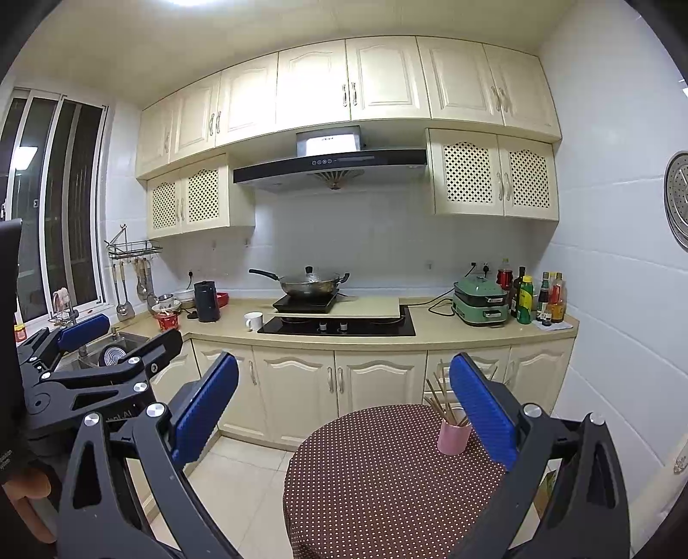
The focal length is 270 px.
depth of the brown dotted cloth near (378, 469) approx. 51.9 centimeters
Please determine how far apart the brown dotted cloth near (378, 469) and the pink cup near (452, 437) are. approx. 19.6 centimeters
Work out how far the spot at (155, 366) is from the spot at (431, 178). approx. 128.0 centimeters
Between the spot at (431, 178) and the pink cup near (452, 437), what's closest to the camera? the pink cup near (452, 437)
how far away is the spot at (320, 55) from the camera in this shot approx. 98.0 centimeters
